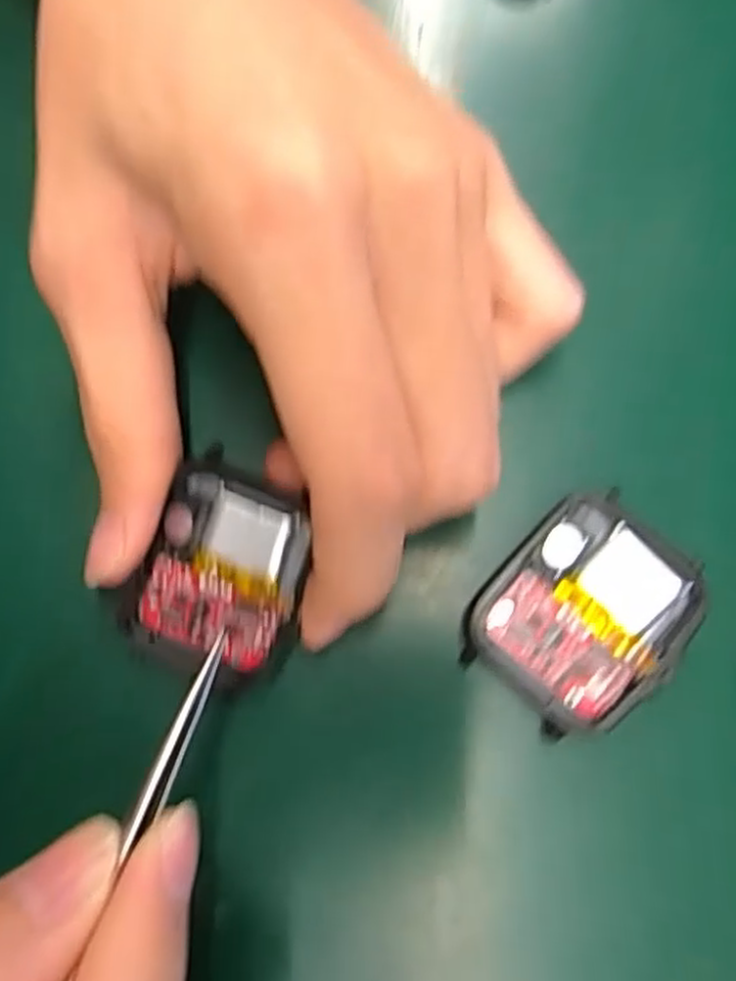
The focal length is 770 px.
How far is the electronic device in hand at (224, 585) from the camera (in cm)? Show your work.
Edge pixels: (271, 482), (179, 669)
True size ≈ 4.5 cm
Size in pixels = √((271 − 179)² + (669 − 482)²) = 208 px
Depth = focal length × true size / size in pixels = 770 × 4.5 / 208 = 16.7 cm
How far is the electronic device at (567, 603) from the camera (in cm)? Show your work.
Edge pixels: (695, 563), (544, 736)
True size ≈ 4.8 cm
Size in pixels = √((695 − 544)² + (736 − 563)²) = 230 px
Depth = focal length × true size / size in pixels = 770 × 4.8 / 230 = 16.1 cm
